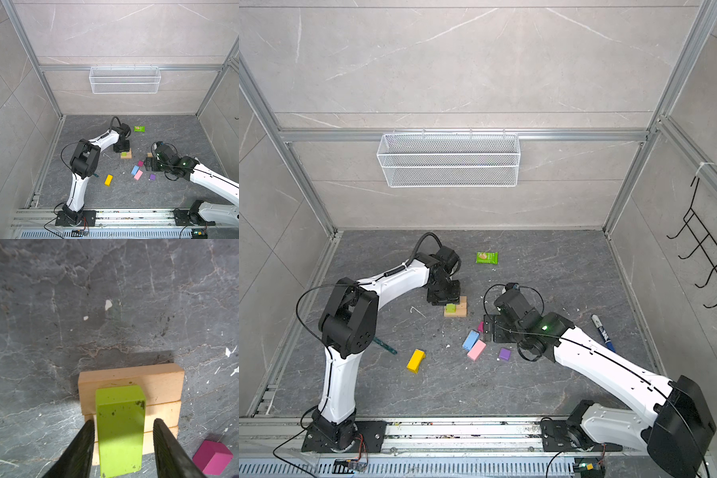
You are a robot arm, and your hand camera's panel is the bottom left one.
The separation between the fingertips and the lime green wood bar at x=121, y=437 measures 1 centimetre.
